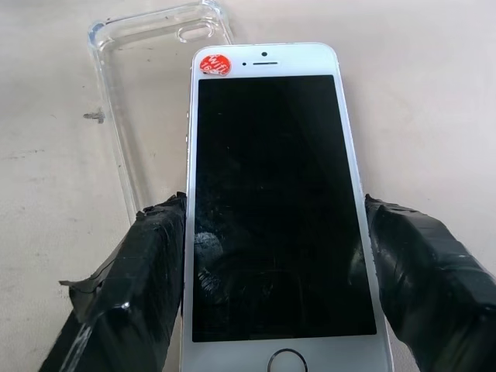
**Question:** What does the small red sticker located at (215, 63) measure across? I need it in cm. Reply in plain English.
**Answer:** I'd estimate 1.2 centimeters.

